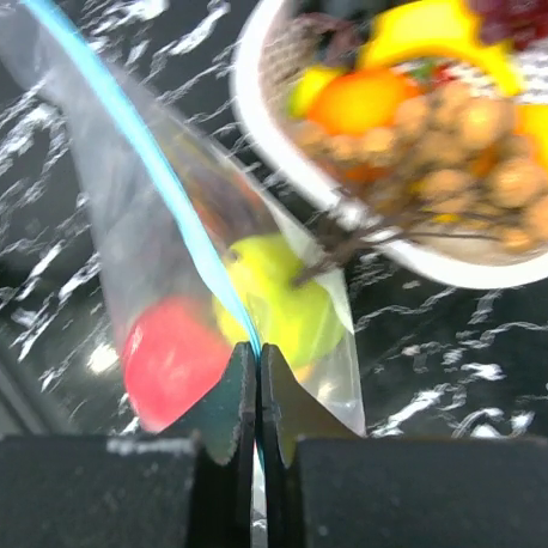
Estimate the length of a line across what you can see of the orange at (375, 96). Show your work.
Real size ≈ 7.1 cm
Edge pixels: (310, 119), (415, 83)
Size in pixels = √((415 - 310)² + (119 - 83)²) = 111 px
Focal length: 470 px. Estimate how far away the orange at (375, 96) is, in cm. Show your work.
Distance from the camera = focal length × real size / size in pixels = 470 × 7.1 / 111 = 30.1 cm
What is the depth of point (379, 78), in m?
0.289
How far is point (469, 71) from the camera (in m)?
0.339
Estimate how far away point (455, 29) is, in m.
0.313
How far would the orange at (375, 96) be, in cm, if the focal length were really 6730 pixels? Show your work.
Distance from the camera = focal length × real size / size in pixels = 6730 × 7.1 / 111 = 430.5 cm
